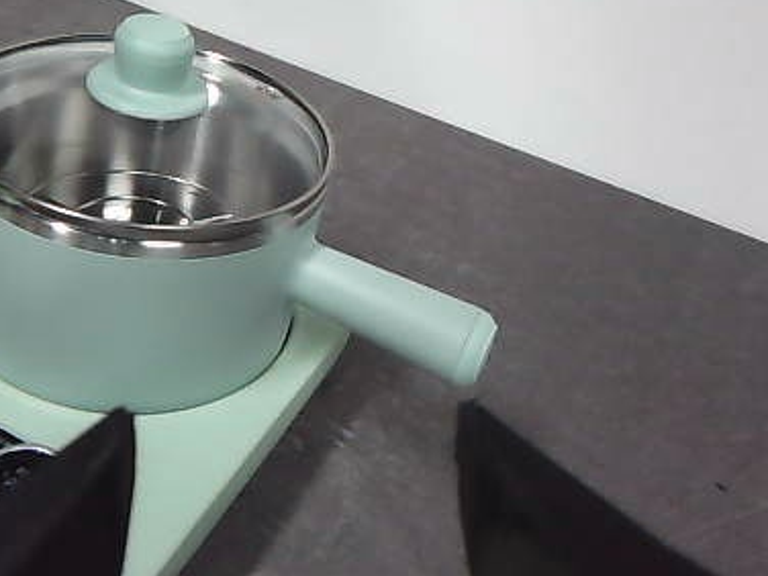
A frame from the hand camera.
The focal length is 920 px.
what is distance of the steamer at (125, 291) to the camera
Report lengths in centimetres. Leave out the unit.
32.8
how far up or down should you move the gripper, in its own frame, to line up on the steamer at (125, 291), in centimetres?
down 7.2
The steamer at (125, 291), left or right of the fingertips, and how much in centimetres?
left 6.1
